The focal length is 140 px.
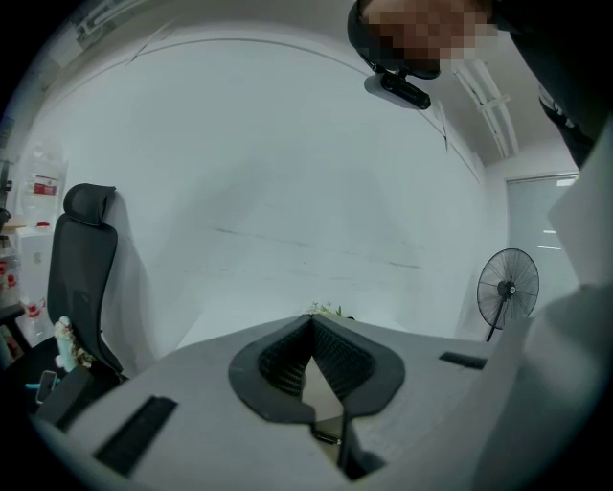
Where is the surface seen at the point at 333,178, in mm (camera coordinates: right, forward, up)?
(104, 547, 260)

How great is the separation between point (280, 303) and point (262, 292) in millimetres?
80

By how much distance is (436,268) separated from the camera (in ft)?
2.534

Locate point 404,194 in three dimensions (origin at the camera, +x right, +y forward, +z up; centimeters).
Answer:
(50.8, 65.5, 25.9)

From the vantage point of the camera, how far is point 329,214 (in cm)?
55.1

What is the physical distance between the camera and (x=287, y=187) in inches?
19.83

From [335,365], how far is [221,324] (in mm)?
501

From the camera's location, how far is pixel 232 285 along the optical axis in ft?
1.546

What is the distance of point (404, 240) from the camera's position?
0.667 m

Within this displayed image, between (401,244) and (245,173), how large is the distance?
30.31 inches

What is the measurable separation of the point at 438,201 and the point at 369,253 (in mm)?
687

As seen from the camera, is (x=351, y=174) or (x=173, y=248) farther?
(x=351, y=174)

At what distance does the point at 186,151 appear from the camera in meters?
0.393

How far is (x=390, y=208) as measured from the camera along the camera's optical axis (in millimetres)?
630

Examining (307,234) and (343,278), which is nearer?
(307,234)

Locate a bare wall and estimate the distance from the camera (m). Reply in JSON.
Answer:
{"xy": [286, 191], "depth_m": 0.503}

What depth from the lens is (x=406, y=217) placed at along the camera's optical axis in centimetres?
66.4

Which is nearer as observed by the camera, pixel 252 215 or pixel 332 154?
pixel 252 215
